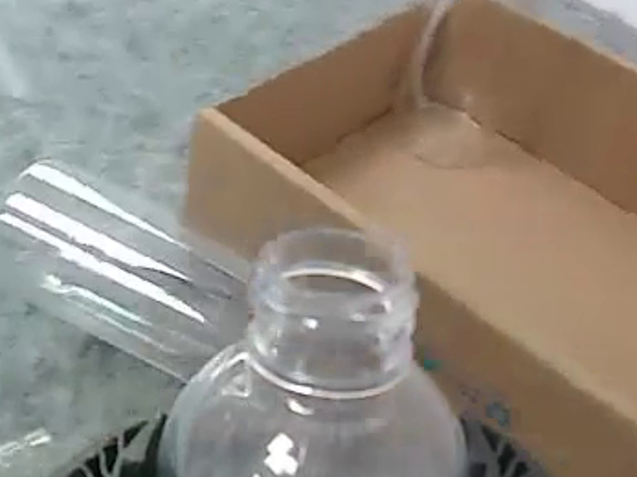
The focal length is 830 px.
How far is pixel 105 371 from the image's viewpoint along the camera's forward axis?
0.233 metres

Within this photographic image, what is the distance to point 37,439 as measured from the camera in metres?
0.214

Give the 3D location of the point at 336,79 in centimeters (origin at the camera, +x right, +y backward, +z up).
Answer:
(0.7, -30.8, 5.8)

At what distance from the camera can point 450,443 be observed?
0.361ft

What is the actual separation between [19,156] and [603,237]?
0.219m

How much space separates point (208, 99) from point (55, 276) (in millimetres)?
116

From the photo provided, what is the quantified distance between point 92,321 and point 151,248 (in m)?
0.031

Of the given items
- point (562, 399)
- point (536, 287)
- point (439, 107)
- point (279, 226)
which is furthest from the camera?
point (439, 107)

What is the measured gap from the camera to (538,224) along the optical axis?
0.321 metres

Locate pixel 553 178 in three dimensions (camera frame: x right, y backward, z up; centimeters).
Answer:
(9.6, -34.1, 2.4)

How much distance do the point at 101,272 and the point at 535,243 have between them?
0.160 m

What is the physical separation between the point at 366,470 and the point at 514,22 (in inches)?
10.23

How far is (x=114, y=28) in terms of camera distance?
1.189 ft

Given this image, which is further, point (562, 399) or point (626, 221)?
point (626, 221)

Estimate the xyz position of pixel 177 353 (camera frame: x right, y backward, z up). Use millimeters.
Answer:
(-41, -240, -34)

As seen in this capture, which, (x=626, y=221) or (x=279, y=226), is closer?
(x=279, y=226)

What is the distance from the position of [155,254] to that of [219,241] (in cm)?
2.1

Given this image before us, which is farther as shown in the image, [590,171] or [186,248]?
[590,171]

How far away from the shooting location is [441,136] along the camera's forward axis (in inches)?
13.69

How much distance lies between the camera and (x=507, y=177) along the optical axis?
1.108 ft

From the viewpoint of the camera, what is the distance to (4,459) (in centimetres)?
20.8

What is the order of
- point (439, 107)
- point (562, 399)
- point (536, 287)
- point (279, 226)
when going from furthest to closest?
point (439, 107) → point (536, 287) → point (279, 226) → point (562, 399)

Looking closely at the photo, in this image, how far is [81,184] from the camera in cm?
28.4
